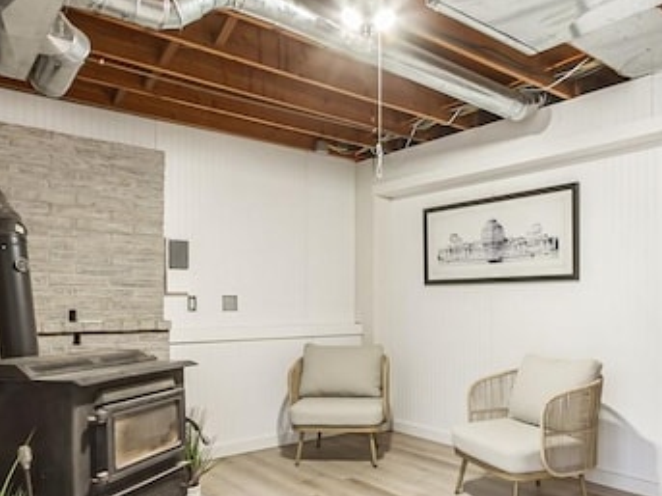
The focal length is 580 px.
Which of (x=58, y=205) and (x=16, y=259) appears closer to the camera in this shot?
(x=16, y=259)

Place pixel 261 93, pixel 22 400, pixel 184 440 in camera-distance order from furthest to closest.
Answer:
pixel 261 93 → pixel 184 440 → pixel 22 400

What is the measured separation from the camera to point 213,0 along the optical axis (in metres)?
2.58

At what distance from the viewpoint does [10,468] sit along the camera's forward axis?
2.69 meters

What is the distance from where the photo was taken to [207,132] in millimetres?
4811

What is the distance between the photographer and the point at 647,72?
326cm

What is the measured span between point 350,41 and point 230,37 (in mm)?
797

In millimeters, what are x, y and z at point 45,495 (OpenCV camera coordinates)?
(-1236, 1085, 2564)

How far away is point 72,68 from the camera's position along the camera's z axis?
10.3ft

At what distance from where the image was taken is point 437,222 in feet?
16.0

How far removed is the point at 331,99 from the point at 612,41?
2000mm

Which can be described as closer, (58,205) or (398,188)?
(58,205)

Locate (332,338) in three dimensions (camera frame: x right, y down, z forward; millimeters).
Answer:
(32, 842, 5269)

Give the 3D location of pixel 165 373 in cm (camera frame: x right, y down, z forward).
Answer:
(-87, 67, 312)

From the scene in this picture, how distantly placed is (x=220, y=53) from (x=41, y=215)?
1.65 metres

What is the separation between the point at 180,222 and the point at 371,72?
1829 mm

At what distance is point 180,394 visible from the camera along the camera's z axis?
319cm

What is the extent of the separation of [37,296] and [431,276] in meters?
2.90

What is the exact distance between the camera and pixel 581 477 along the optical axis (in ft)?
10.4

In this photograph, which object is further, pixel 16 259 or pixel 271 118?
pixel 271 118

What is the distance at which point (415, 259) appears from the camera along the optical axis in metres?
5.09

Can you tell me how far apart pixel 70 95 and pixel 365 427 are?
3.05 meters

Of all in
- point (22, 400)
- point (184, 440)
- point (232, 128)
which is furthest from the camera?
point (232, 128)
